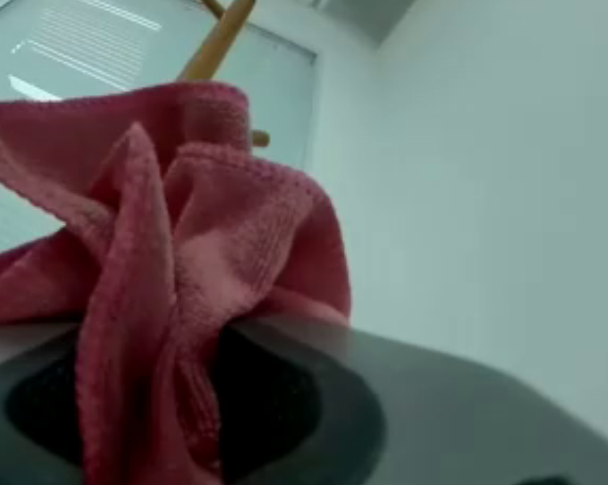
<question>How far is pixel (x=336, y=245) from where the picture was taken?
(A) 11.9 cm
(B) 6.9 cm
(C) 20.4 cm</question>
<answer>A</answer>
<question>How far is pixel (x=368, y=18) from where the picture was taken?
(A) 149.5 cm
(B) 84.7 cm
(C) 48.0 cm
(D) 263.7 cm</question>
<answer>A</answer>
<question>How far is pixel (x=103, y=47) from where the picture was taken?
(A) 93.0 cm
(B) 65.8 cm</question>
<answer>B</answer>
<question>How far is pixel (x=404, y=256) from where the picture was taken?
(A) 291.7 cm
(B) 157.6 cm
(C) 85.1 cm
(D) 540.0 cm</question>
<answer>C</answer>
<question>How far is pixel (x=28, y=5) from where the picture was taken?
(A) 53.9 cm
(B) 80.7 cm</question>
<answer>A</answer>
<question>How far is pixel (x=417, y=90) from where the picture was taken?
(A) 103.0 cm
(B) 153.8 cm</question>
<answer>A</answer>
